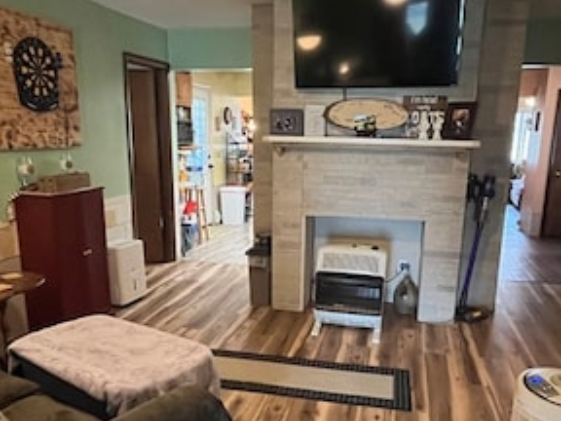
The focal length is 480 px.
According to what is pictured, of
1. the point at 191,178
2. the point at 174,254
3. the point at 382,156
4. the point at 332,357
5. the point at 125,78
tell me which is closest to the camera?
the point at 332,357

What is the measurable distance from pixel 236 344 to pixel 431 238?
165cm

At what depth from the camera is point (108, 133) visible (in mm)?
4189

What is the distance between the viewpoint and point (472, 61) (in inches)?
138

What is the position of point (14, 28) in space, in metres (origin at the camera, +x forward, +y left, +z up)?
(3.19, 1.66, 1.11)

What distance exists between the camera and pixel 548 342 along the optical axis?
3.29m

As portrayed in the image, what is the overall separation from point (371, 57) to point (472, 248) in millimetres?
1684

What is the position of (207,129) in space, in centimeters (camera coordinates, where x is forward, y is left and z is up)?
(703, 103, 110)

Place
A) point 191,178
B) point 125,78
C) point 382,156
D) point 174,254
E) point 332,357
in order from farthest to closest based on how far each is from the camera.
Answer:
point 191,178 → point 174,254 → point 125,78 → point 382,156 → point 332,357

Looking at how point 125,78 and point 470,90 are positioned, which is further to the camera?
point 125,78

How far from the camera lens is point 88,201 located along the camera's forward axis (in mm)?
3326

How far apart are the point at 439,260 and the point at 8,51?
10.6ft

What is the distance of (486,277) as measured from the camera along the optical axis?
3.89m

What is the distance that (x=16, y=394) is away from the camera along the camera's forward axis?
172 centimetres

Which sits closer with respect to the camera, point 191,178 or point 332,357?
point 332,357

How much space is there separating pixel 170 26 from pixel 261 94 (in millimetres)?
1431

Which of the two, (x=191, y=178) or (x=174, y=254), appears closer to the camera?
(x=174, y=254)

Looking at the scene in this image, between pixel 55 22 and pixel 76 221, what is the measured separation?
143 centimetres

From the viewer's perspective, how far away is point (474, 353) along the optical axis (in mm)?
3095

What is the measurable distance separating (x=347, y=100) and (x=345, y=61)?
281mm

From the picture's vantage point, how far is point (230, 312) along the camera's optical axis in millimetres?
3854

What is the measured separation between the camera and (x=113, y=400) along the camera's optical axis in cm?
165

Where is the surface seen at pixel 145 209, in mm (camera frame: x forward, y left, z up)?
(5194, 1437, -27)
